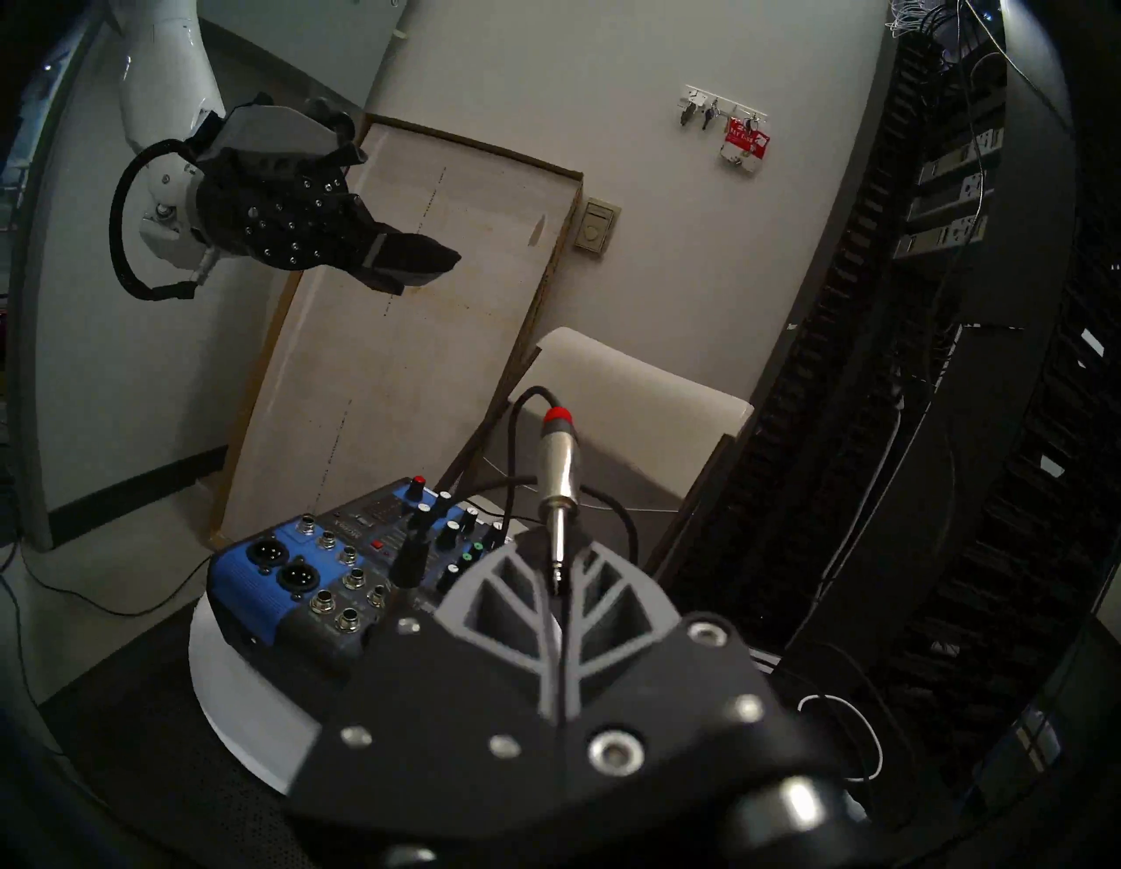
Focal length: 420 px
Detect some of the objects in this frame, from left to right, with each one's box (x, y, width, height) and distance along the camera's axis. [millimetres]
blue audio mixer: [208, 477, 298, 244]; 200 mm
large framed white board: [212, 121, 369, 423]; 1036 mm
white chair: [449, 328, 303, 247]; 823 mm
beige wall thermostat: [574, 198, 47, 56]; 1047 mm
white key rack: [677, 85, 91, 42]; 929 mm

